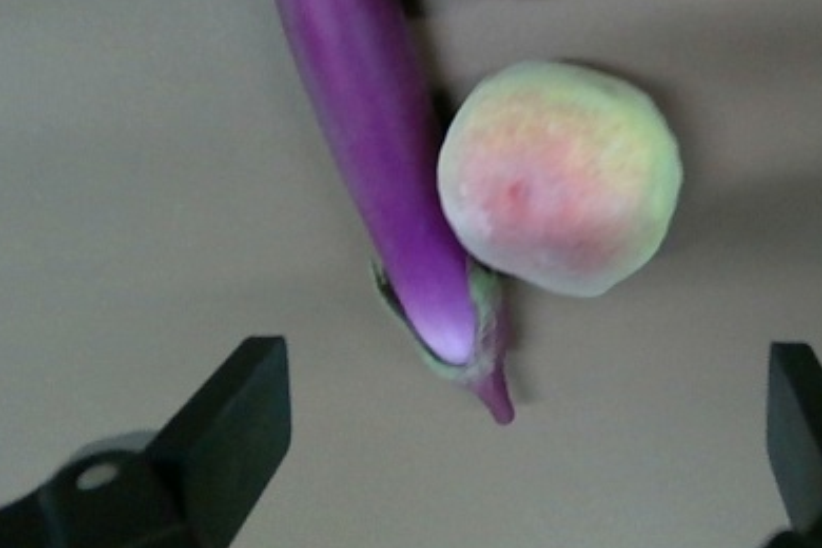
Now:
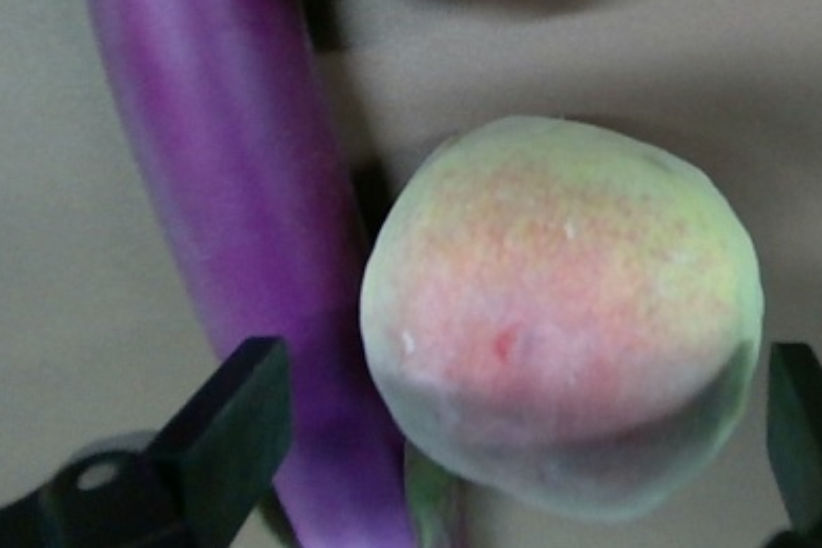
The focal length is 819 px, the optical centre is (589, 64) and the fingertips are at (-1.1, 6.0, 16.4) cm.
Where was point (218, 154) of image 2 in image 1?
[352, 86]
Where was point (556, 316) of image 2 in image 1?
[543, 176]
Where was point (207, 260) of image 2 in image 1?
[348, 147]
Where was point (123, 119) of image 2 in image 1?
[297, 66]
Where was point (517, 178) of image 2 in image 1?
[523, 99]
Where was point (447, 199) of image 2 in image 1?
[484, 111]
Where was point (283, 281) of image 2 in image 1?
[392, 159]
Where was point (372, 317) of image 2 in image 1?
[443, 177]
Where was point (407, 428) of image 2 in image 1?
[464, 239]
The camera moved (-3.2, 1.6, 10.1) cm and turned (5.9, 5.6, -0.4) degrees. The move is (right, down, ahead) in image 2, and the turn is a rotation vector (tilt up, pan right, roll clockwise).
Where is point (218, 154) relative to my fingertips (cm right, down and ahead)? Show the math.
Match in image 1: (352, 86)
Lens distortion: small
Corrected for the turn = (352, 86) rotated by (-5.9, -5.6, 0.4) degrees = (260, 171)
Disparity in x = 260 - 218 = 42 px
Pixels from centre = 260 - 589 = -329 px
Depth = (focal length · move right - pixels from centre · move ahead) / disparity = (819 · (-3.2) - (-329) · 10.1) / 42 = (-2620.8 - (-3322.9)) / 42 = 702.1 / 42 = 16.7 cm
Right of the camera = (x - centre x) · depth / focal length = (218 - 589) · 16.7 / 819 = -7.6 cm
Down from the camera = (y - centre y) · depth / focal length = (154 - 64) · 16.7 / 819 = 1.8 cm
Offset = (right, down, depth) - fingertips = (-7.6, 1.8, 16.7) - (-1.1, 6.0, 16.4) = (-6.5, -4.2, 0.3) cm
Would the fingertips close on that exact spot? no
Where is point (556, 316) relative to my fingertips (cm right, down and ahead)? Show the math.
Match in image 1: (543, 176)
Lens distortion: small
Corrected for the turn = (543, 176) rotated by (-5.9, -5.6, 0.4) degrees = (459, 265)
Disparity in x = 459 - 556 = -97 px
Pixels from centre = 459 - 589 = -130 px
Depth = (focal length · move right - pixels from centre · move ahead) / disparity = (819 · (-3.2) - (-130) · 10.1) / (-97) = (-2620.8 - (-1313)) / (-97) = -1307.8 / (-97) = 13.5 cm
Right of the camera = (x - centre x) · depth / focal length = (556 - 589) · 13.5 / 819 = -0.5 cm
Down from the camera = (y - centre y) · depth / focal length = (316 - 64) · 13.5 / 819 = 4.2 cm
Offset = (right, down, depth) - fingertips = (-0.5, 4.2, 13.5) - (-1.1, 6.0, 16.4) = (0.6, -1.8, -2.9) cm
Would the fingertips close on that exact spot? no
